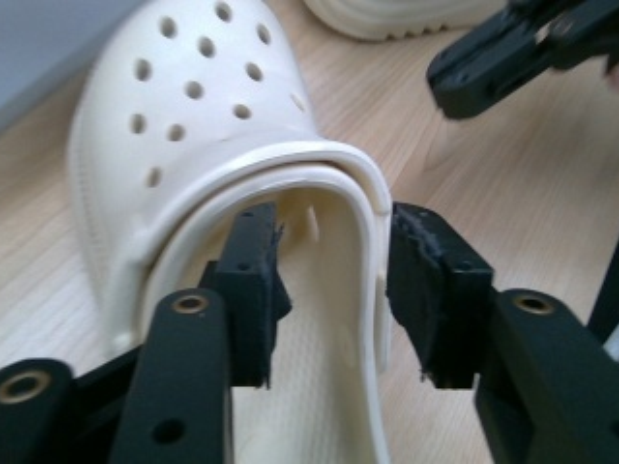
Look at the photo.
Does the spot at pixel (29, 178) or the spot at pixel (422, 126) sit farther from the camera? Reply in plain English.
Comparing the spot at pixel (422, 126) and the spot at pixel (29, 178), the more distant object is the spot at pixel (422, 126).
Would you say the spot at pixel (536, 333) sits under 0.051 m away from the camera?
No.
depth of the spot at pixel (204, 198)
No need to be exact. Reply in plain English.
The distance from the camera to the spot at pixel (204, 198) is 0.10 m.
